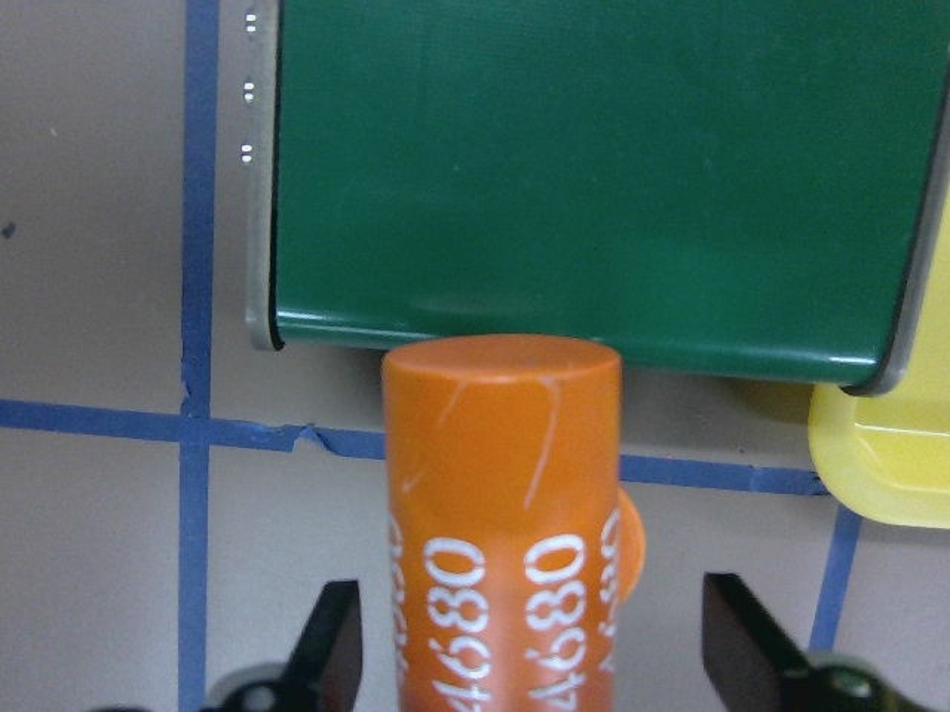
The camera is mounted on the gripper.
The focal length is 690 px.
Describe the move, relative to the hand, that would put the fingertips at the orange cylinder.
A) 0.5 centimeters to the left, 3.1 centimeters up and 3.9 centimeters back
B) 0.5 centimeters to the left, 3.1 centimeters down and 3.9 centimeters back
A

